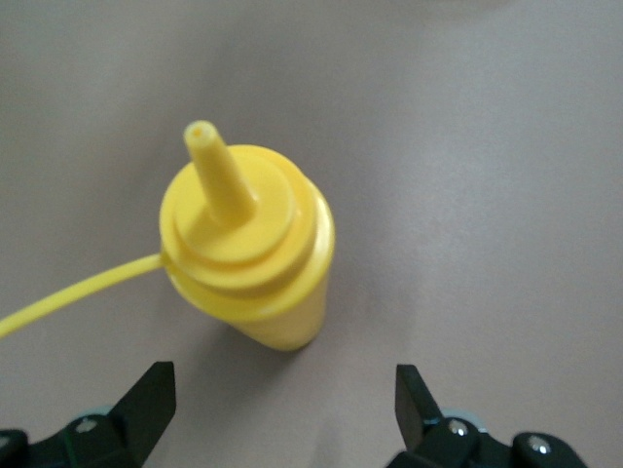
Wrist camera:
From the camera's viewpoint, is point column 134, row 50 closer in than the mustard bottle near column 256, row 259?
No.
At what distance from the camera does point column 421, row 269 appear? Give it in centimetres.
Around 23.7 cm.
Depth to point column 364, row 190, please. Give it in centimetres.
Around 25.6 cm.
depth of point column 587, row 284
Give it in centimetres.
Around 23.1 cm.
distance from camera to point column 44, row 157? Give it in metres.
Around 0.272 m.
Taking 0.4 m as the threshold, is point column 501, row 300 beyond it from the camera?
No.
